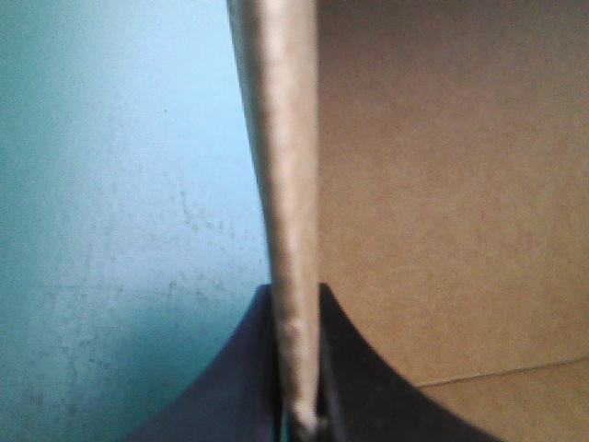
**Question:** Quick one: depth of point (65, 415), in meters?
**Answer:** 0.260

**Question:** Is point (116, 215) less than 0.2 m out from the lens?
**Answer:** No.

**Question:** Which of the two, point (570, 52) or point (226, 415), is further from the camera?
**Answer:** point (570, 52)

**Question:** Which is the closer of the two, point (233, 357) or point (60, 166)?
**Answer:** point (233, 357)

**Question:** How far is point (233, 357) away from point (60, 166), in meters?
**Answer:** 0.282

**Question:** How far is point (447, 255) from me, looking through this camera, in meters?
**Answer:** 0.189

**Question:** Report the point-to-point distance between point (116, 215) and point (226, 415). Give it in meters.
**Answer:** 0.278

